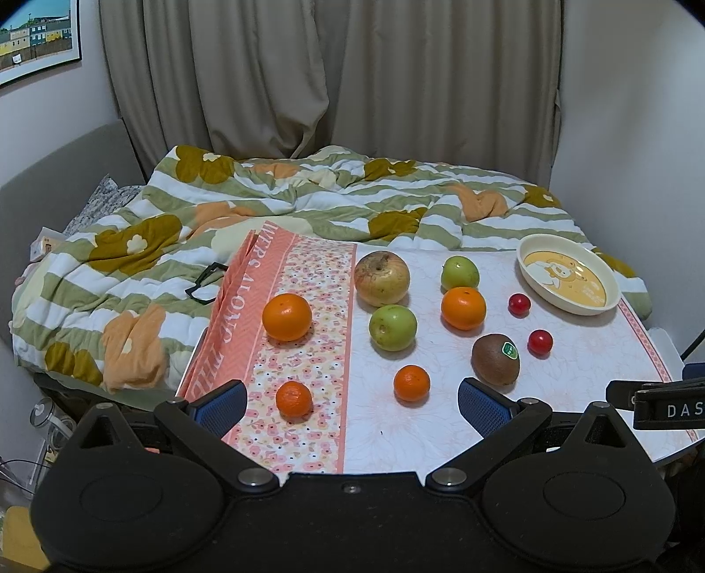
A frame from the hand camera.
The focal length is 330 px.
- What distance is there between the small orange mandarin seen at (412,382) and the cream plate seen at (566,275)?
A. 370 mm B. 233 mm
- A
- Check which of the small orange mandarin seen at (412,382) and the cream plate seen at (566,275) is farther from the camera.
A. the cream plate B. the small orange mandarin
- A
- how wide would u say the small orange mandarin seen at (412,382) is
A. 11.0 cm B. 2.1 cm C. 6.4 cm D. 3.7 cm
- D
